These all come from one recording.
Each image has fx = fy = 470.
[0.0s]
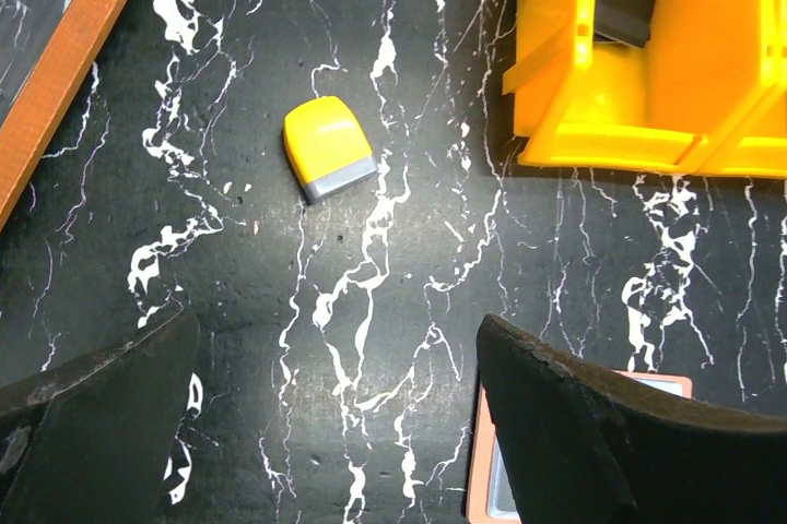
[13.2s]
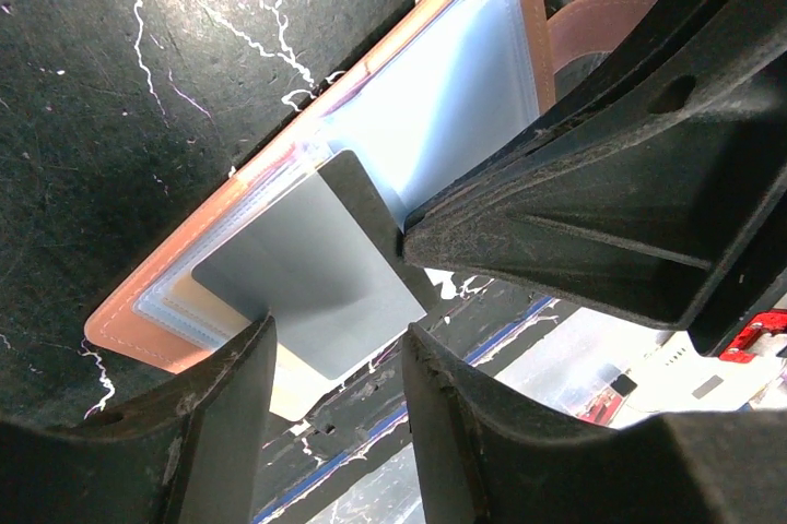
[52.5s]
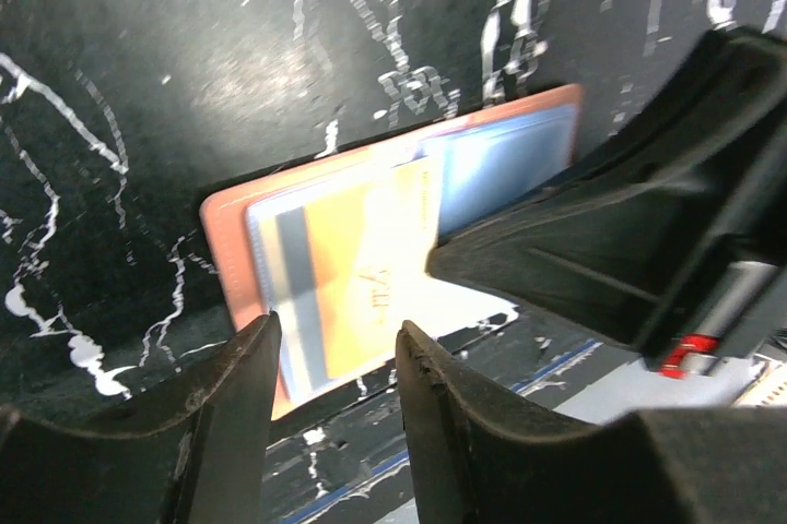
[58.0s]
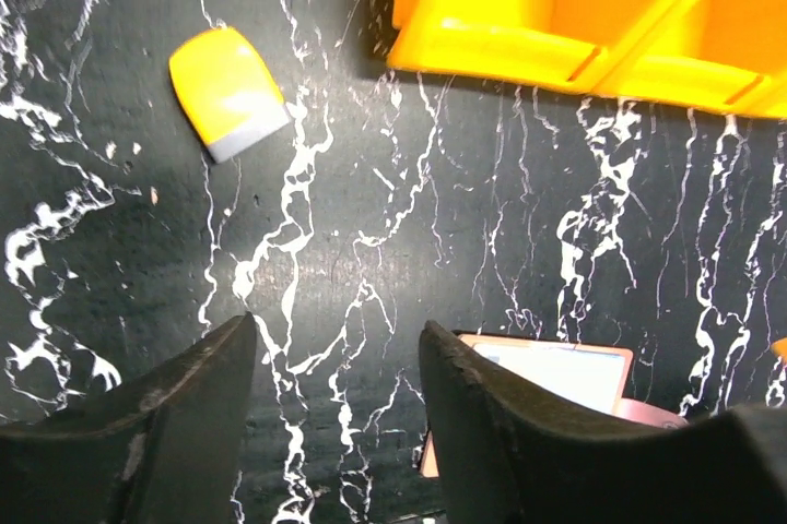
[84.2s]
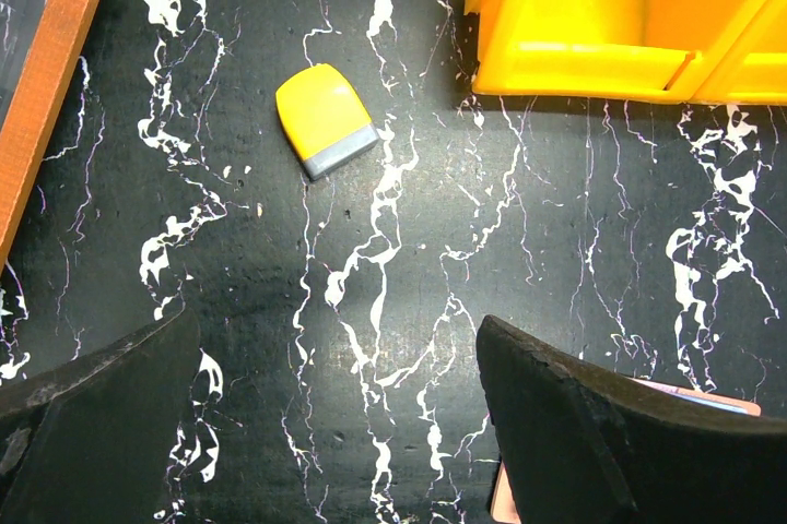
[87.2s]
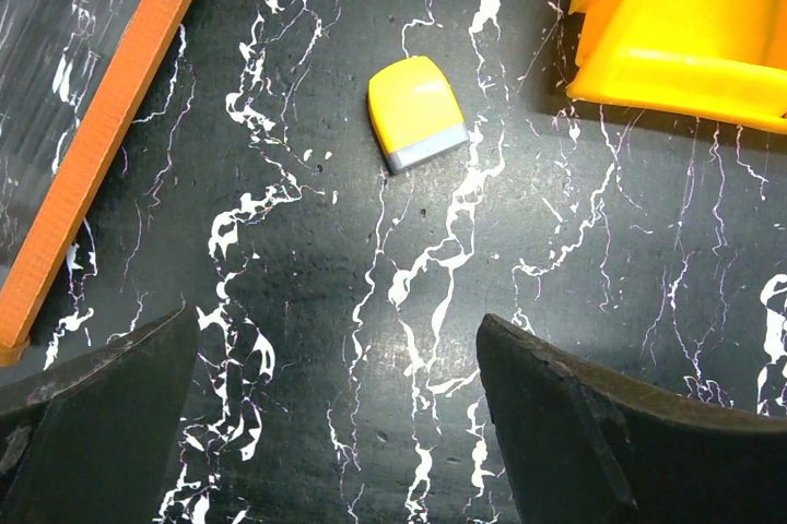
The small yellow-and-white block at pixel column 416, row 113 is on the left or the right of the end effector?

Right.

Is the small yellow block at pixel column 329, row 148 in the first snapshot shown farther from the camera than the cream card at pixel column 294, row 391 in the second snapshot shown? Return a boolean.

True

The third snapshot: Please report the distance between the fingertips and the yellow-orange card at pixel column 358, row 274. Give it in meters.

0.038 m.

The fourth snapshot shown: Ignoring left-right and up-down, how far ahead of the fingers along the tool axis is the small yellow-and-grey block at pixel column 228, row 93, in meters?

0.117 m.

